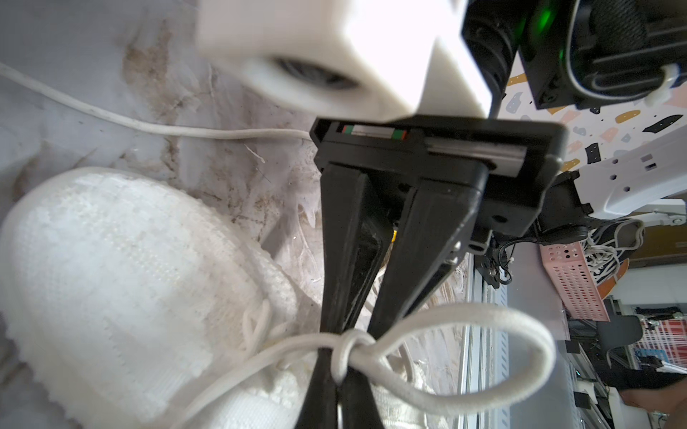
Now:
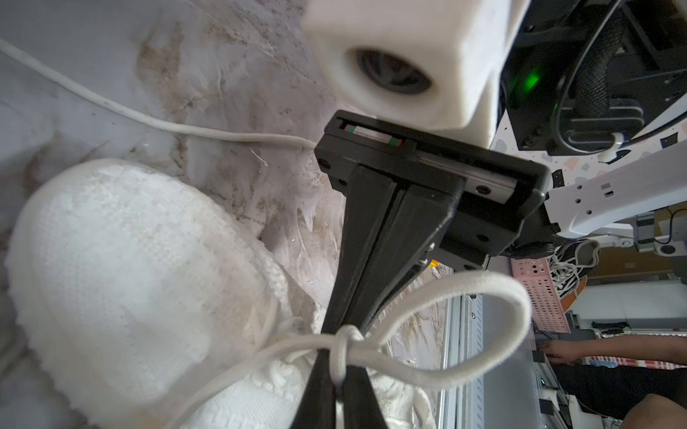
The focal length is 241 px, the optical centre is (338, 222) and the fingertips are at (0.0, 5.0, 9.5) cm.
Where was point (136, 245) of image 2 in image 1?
[119, 255]
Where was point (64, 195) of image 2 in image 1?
[40, 209]
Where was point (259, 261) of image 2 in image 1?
[250, 264]
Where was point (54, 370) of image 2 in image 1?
[46, 382]
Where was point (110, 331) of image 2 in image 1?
[95, 343]
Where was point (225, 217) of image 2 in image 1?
[213, 220]
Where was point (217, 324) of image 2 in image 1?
[209, 331]
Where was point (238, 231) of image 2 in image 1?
[228, 234]
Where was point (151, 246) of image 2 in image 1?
[135, 254]
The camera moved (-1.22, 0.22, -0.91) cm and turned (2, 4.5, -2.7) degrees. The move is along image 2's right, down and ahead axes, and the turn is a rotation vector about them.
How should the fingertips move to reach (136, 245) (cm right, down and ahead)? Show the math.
Match in image 1: (119, 255)
Lens distortion: small
Corrected for the turn = (119, 255) rotated by (-2, -4.5, 2.7) degrees = (79, 255)
Shift in x = 79 − 136 = -57 px
Pixels from centre = 79 − 338 = -259 px
Depth = (focal length × move right − pixels from centre × move ahead) / shift = (241 × (-1.22) − (-259) × (-0.91)) / (-57) = (-294.02 − 235.69) / (-57) = -529.71 / (-57) = 9.3 cm
Right of the camera = (x − centre x) × depth / focal length = (136 − 338) × 9.3 / 241 = -7.8 cm
Down from the camera = (y − centre y) × depth / focal length = (245 − 222) × 9.3 / 241 = 0.9 cm
From the fingertips = (right, down, depth) − fingertips = (-7.8, 0.9, 9.3) − (0.0, 5.0, 9.5) = (-7.8, -4.1, -0.2) cm
Would the fingertips close on that exact spot? no
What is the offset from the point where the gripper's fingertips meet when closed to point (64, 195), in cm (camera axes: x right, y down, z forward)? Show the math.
Match in image 1: (40, 209)
Lens distortion: small
Corrected for the turn = (40, 209) rotated by (-2, -4.5, 2.7) degrees = (-11, 200)
Shift in x = -11 − 64 = -75 px
Pixels from centre = -11 − 338 = -349 px
Depth = (focal length × move right − pixels from centre × move ahead) / shift = (241 × (-1.22) − (-349) × (-0.91)) / (-75) = (-294.02 − 317.59) / (-75) = -611.61 / (-75) = 8.2 cm
Right of the camera = (x − centre x) × depth / focal length = (64 − 338) × 8.2 / 241 = -9.3 cm
Down from the camera = (y − centre y) × depth / focal length = (195 − 222) × 8.2 / 241 = -0.9 cm
From the fingertips = (right, down, depth) − fingertips = (-9.3, -0.9, 8.2) − (0.0, 5.0, 9.5) = (-9.3, -5.9, -1.3) cm
Would the fingertips close on that exact spot? no
